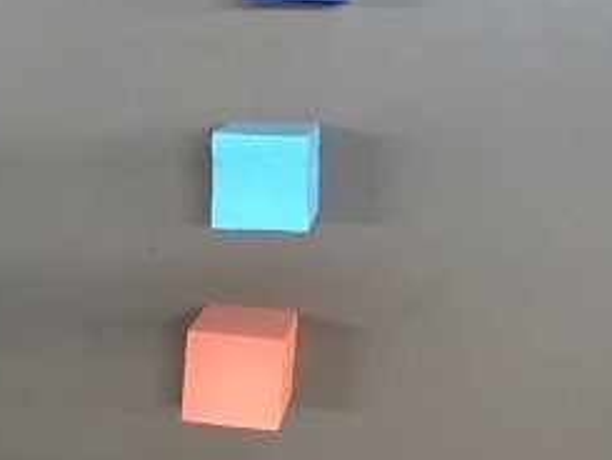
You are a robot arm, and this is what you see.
(1) Teleop here, how wide is the orange block at 238,346 so I can set the jaws?
[A] 7 mm
[B] 32 mm
[C] 15 mm
[D] 67 mm
Solution: D
(2) What's the depth of the blue block at 266,161 in this frame?
[A] 353 mm
[B] 575 mm
Solution: B
